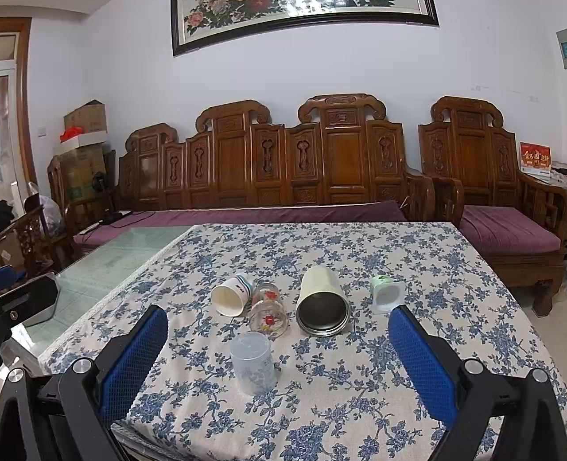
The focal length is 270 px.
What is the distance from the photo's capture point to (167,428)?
273 millimetres

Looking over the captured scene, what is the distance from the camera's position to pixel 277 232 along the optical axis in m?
0.923

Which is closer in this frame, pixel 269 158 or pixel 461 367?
pixel 461 367

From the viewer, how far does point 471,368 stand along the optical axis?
64 millimetres

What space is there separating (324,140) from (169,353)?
1.410m

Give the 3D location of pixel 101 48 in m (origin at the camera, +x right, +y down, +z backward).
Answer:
(-1.651, -1.675, -1.656)

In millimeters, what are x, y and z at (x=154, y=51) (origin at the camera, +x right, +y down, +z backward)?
(-979, -1378, -1592)

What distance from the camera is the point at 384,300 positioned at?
473mm

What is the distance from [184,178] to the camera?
1.791 metres

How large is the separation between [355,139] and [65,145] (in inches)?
85.78

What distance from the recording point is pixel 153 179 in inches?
73.35

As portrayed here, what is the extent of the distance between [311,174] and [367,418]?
4.645 ft

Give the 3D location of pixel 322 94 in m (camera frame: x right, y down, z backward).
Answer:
(0.239, -0.817, -1.490)

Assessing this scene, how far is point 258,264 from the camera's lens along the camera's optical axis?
28.17 inches

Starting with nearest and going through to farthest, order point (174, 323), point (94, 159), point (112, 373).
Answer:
point (112, 373), point (174, 323), point (94, 159)

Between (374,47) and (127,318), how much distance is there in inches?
69.27

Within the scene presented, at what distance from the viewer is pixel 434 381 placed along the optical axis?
7.0 centimetres

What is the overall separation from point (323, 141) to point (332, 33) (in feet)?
2.348

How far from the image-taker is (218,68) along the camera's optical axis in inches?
61.58

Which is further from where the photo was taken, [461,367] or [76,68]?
[76,68]

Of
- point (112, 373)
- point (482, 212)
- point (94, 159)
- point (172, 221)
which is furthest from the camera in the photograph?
point (94, 159)

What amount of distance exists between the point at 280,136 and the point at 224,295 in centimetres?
128.7

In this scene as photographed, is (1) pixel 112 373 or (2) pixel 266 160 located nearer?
(1) pixel 112 373
